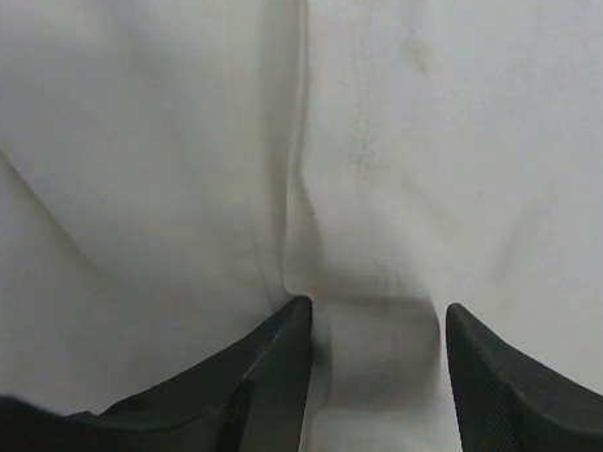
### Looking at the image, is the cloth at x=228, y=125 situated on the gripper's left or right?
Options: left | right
left

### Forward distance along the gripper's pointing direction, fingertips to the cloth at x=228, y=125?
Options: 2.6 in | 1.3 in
1.3 in

